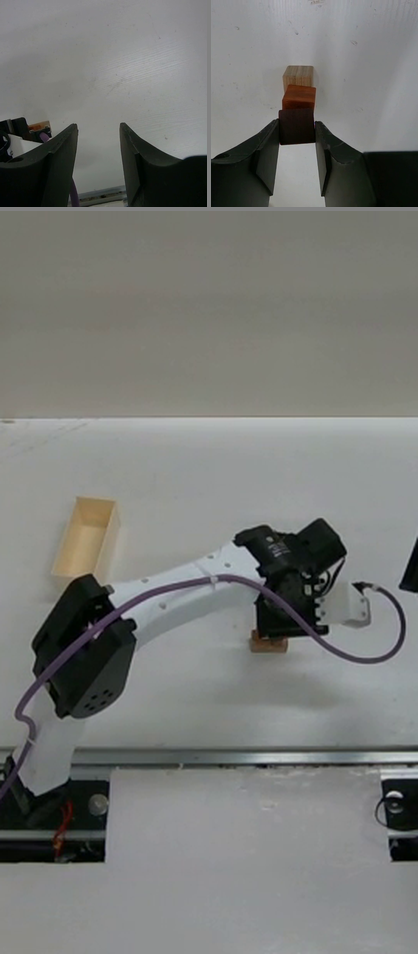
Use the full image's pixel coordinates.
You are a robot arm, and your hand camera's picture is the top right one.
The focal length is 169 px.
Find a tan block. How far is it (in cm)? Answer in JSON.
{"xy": [298, 76], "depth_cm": 17.0}
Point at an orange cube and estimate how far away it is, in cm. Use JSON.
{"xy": [299, 98], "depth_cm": 15.2}
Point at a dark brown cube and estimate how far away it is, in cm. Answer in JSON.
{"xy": [297, 122], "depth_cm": 14.8}
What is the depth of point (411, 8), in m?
0.152
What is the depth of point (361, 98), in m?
0.209
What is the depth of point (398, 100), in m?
0.205
